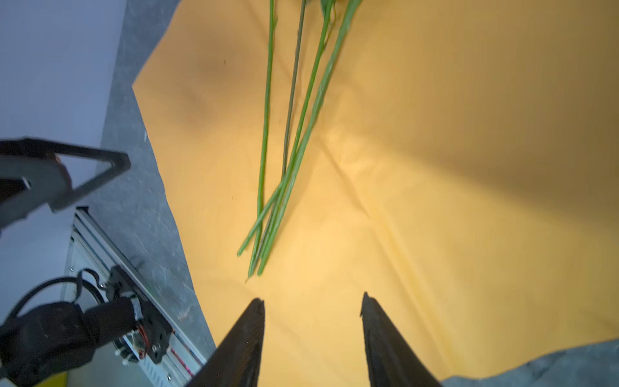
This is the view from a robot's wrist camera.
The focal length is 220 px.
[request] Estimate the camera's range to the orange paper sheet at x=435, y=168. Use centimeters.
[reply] In camera coordinates, the orange paper sheet at x=435, y=168 has a depth of 19.3 centimeters.
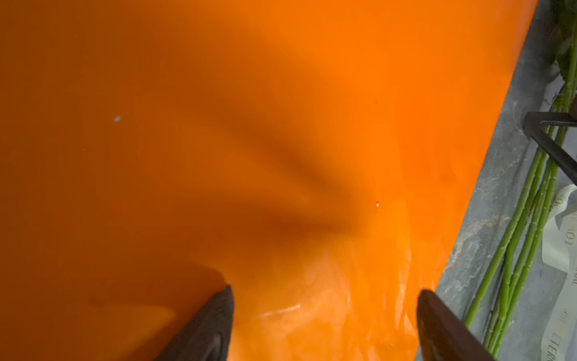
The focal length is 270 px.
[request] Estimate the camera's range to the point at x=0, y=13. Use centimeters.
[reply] In camera coordinates, the point at x=0, y=13 has a depth of 6.5 centimeters.
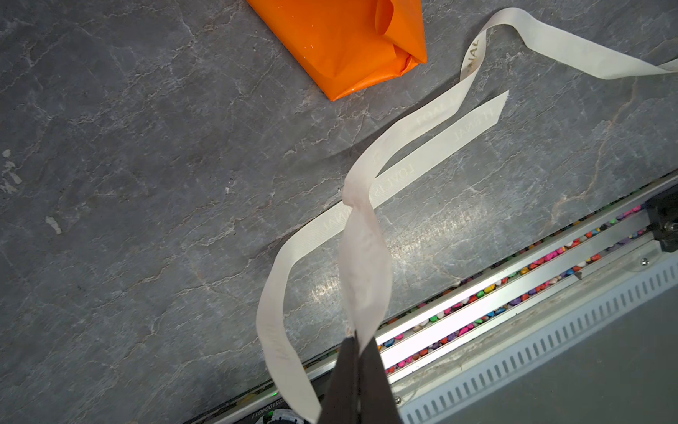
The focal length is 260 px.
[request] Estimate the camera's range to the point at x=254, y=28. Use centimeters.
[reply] In camera coordinates, the point at x=254, y=28 has a depth of 24.9 centimeters.
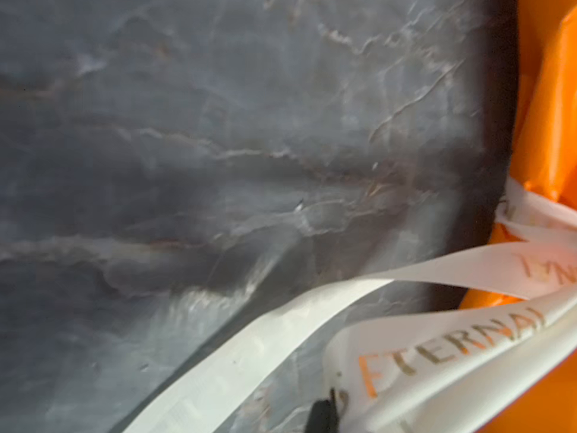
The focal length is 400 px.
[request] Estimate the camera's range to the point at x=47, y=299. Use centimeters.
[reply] In camera coordinates, the point at x=47, y=299 has a depth of 10.2 centimeters.
